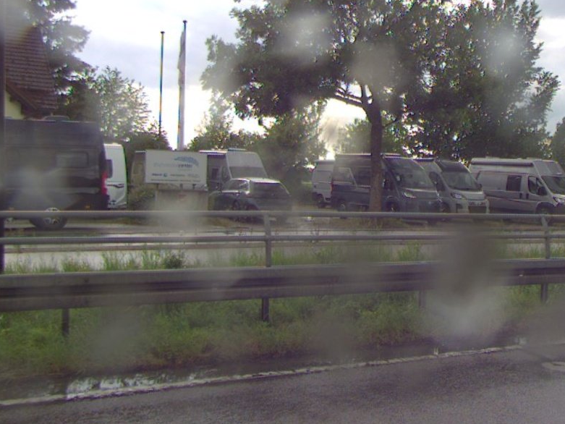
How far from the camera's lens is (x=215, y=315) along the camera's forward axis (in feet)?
24.7

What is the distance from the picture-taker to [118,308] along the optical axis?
7847mm

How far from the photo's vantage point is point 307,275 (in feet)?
24.6

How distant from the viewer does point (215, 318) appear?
7.50 meters

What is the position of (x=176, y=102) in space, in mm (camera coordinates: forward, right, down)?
(24393, -3499, -3538)

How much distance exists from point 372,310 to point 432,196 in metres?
18.7

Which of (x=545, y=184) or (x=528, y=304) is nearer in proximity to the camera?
(x=528, y=304)

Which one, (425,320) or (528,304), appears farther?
(528,304)

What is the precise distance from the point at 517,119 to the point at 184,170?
2480 cm

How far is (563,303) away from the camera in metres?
8.93

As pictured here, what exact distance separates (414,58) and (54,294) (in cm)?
1918

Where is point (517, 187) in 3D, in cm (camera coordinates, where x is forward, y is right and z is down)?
(2928, 999, -101)

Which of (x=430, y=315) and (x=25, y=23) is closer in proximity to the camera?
(x=430, y=315)

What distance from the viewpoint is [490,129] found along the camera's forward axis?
4042cm

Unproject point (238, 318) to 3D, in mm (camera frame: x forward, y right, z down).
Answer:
(7733, -453, 1094)

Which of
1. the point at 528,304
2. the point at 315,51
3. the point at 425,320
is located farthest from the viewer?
the point at 315,51

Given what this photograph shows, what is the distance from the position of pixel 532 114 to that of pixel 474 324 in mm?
35579

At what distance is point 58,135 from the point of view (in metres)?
18.9

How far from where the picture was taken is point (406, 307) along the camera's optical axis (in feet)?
26.2

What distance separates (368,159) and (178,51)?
729 cm

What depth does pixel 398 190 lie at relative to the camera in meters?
25.9

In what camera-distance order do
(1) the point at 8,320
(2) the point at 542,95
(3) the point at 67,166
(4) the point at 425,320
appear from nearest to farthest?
(1) the point at 8,320, (4) the point at 425,320, (3) the point at 67,166, (2) the point at 542,95

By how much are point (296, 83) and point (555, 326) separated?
14950 millimetres
